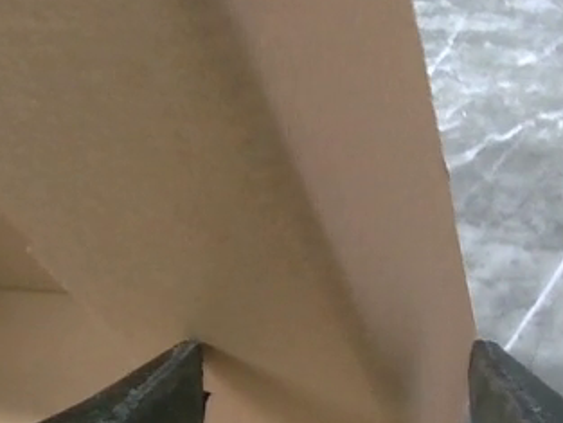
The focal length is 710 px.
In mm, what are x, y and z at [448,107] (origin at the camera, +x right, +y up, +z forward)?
(75, 47, 316)

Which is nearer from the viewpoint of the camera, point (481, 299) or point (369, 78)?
point (369, 78)

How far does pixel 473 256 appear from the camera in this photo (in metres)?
0.275

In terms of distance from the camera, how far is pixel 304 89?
9.9 centimetres

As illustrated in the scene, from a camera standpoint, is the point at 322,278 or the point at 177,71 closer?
the point at 177,71

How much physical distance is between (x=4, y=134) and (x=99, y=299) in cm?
4.6

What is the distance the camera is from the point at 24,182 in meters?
0.122

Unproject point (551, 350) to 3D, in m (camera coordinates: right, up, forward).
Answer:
(0.099, -0.050, 0.247)

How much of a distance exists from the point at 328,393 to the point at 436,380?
0.115ft

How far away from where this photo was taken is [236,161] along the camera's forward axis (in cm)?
9.8

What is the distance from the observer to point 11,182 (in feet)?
0.405

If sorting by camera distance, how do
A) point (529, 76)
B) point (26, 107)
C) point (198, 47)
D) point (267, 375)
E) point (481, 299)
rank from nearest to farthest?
point (198, 47) < point (26, 107) < point (267, 375) < point (481, 299) < point (529, 76)

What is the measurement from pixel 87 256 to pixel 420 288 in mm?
68

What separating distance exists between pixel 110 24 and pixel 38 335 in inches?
9.08

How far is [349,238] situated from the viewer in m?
0.116

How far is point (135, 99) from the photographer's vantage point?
0.095 metres

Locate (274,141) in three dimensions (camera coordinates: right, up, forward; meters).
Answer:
(-0.001, 0.009, 0.096)

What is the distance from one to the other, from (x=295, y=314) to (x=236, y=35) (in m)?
0.056

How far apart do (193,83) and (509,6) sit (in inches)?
11.37

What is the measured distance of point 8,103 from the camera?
105 mm

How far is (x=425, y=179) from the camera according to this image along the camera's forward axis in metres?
0.150

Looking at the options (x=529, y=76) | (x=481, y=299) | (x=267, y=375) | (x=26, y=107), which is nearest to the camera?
(x=26, y=107)

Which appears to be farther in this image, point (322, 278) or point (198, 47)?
point (322, 278)
